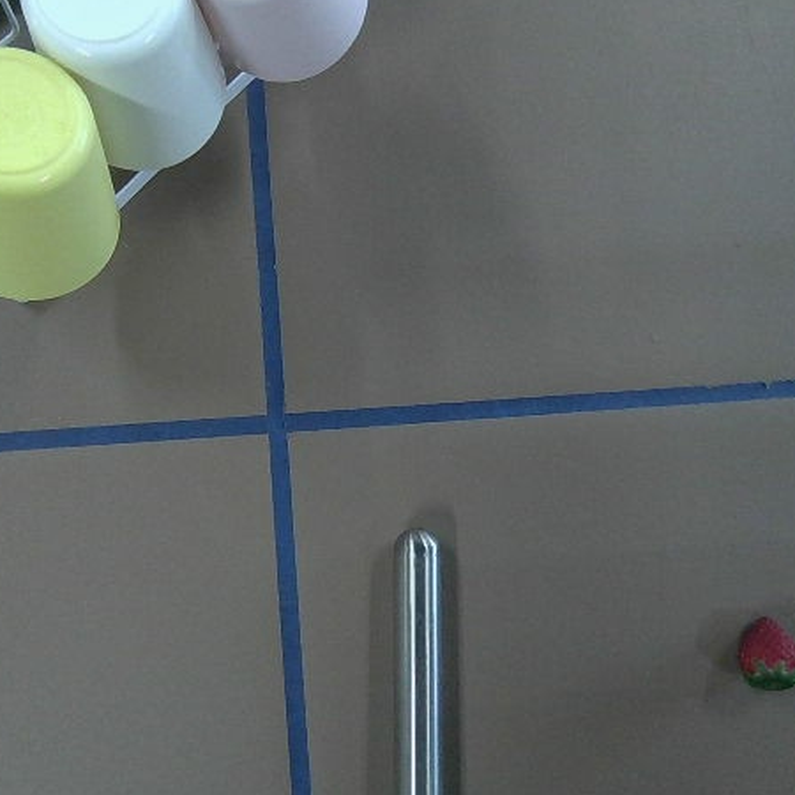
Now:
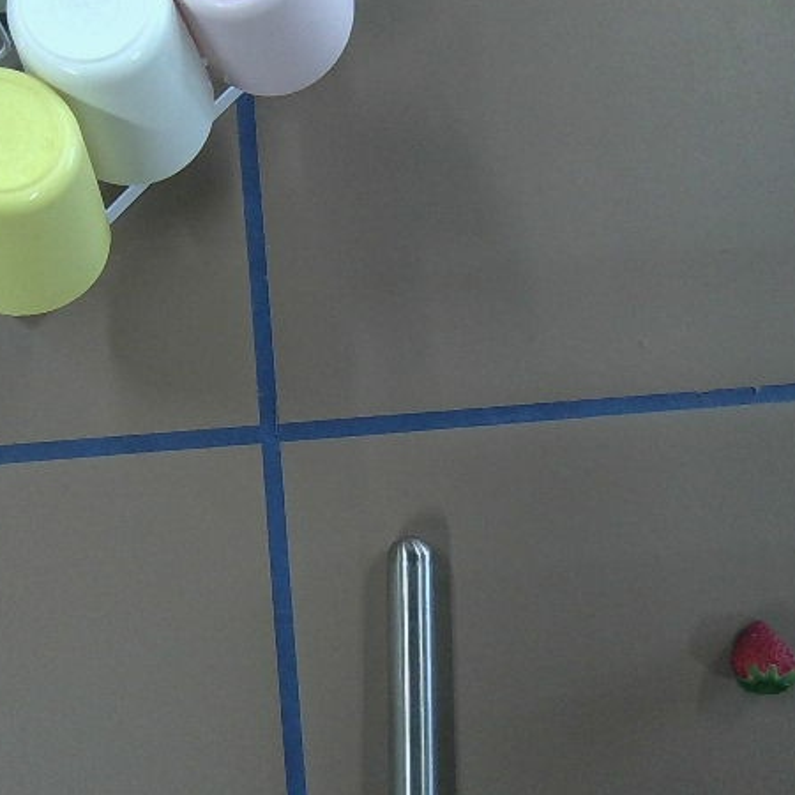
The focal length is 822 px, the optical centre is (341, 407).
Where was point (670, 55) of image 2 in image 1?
[684, 47]
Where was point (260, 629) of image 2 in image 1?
[265, 620]
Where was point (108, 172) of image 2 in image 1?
[119, 156]
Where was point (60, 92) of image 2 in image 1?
[73, 74]
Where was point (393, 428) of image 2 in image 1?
[401, 419]
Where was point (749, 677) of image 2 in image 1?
[756, 673]
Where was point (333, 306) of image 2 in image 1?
[341, 296]
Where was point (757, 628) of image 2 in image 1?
[764, 623]
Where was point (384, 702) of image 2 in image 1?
[389, 694]
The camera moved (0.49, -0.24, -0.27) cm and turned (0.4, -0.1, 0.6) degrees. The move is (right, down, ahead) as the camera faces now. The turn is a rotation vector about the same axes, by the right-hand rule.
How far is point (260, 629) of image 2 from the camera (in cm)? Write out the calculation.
In image 1: (265, 620)
Lens distortion: small
With the camera's turn undone = (265, 620) rotated by (-0.4, 0.1, -0.6) degrees = (269, 627)
Shift in x = 269 - 260 = 9 px, too small to triangulate
Depth ~ 42.5 cm
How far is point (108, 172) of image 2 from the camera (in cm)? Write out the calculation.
In image 1: (119, 156)
Lens distortion: small
With the camera's turn undone = (119, 156) rotated by (-0.4, 0.1, -0.6) degrees = (118, 165)
Shift in x = 118 - 108 = 10 px
Pixels from centre = 118 - 341 = -223 px
Depth = (focal length * move right - pixels from centre * move ahead) / shift = (822 * 0.49 - (-223) * (-0.27)) / 10 = (402.78 - 60.21) / 10 = 342.57 / 10 = 34.3 cm
